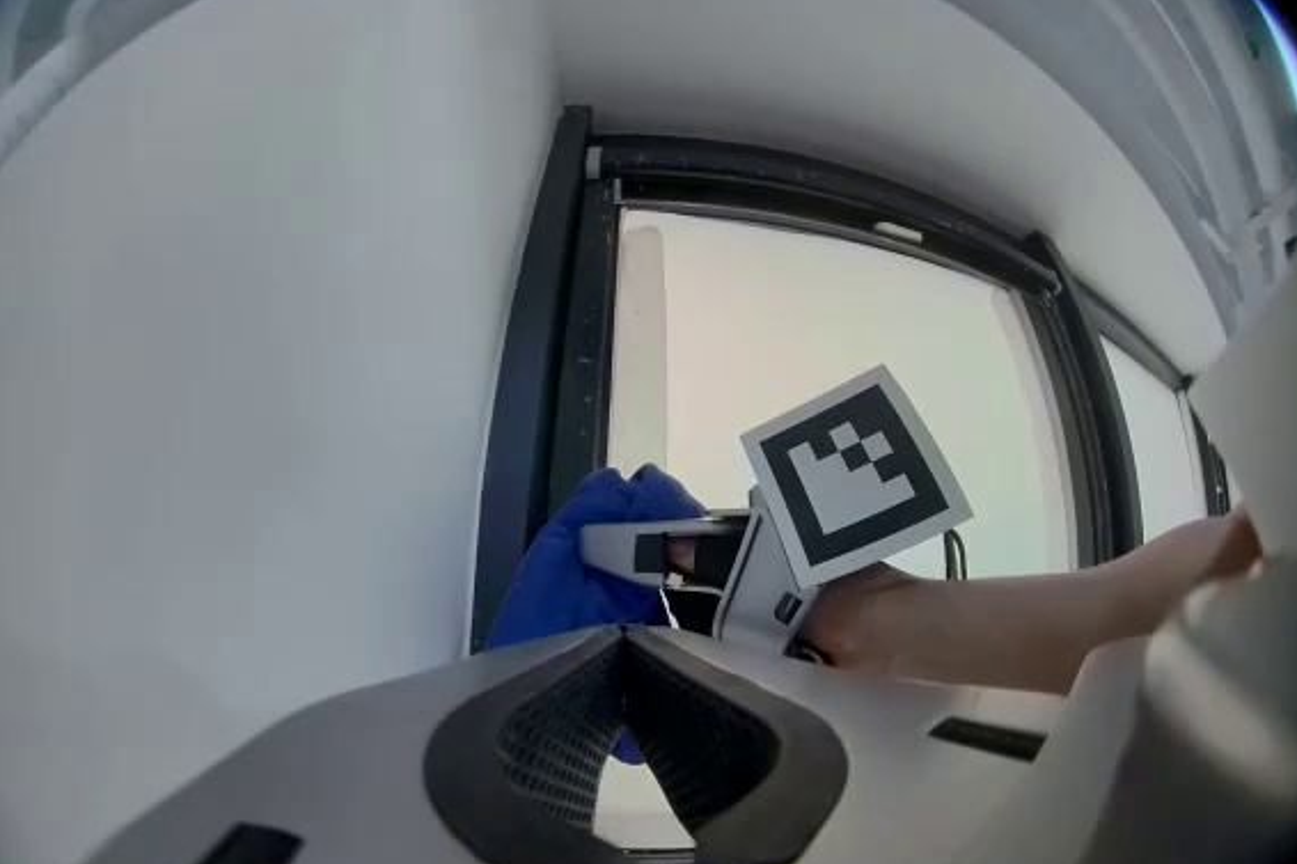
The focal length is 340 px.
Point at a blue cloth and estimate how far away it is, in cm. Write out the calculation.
Location: (557, 594)
Endpoints: (533, 539), (660, 603)
Span in pixels = √((660 - 533)² + (603 - 539)²) = 142 px
True span ≈ 8.3 cm
Distance = focal length × true span / span in pixels = 340 × 8.3 / 142 = 19.9 cm
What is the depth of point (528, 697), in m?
0.063
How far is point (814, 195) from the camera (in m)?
0.340
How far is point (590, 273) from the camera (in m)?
0.318
